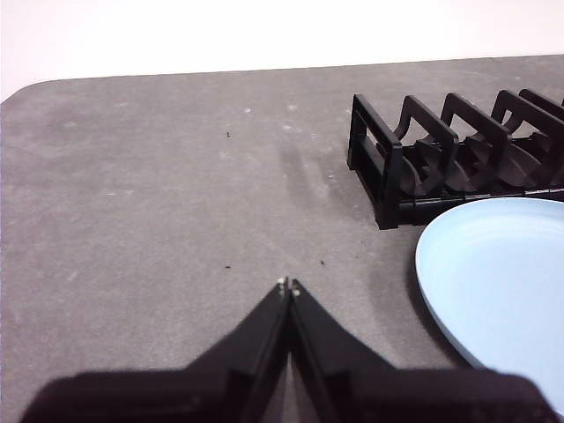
Which direction and how far sideways to align the fingertips with the blue plate located at x=498, y=281 (centimetres)? A rough figure will do.
Right: 15 centimetres.
Tell me the along-axis distance from the gripper's tips to the blue plate located at x=498, y=281. Report lengths in centimetres. A rough figure will do.
14 centimetres.
